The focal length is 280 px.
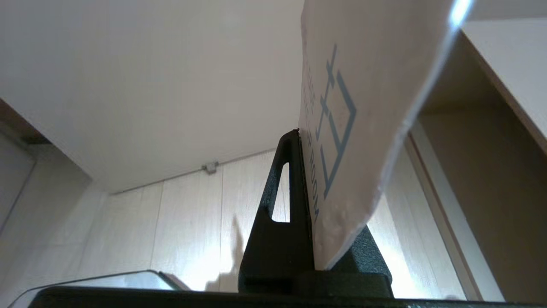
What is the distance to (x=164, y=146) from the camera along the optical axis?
74.2 cm

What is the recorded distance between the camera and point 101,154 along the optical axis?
69.2 centimetres

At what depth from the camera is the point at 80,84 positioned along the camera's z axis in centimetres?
51.9

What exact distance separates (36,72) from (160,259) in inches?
20.18

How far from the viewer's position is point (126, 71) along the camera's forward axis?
1.733ft

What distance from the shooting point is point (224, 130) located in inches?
29.92

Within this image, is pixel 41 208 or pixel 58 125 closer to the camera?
pixel 58 125

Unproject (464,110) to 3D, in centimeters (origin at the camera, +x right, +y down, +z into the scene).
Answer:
(64.0, -14.7, 90.7)

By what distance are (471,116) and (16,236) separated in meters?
1.46

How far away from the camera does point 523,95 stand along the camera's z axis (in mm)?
510

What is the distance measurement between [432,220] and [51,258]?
1.07m

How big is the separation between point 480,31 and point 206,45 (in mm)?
614

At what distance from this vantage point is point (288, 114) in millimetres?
793

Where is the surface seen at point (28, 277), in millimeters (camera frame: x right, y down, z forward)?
(-661, 334, 743)

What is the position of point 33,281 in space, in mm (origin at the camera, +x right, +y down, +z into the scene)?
(-641, 340, 736)

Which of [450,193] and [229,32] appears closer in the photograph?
[229,32]

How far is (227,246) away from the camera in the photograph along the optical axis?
74.8 centimetres

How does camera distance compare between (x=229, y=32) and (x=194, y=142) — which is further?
(x=194, y=142)

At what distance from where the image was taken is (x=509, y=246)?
2.316ft

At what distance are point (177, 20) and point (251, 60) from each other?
0.555ft

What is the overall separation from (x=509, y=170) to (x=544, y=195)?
0.10m
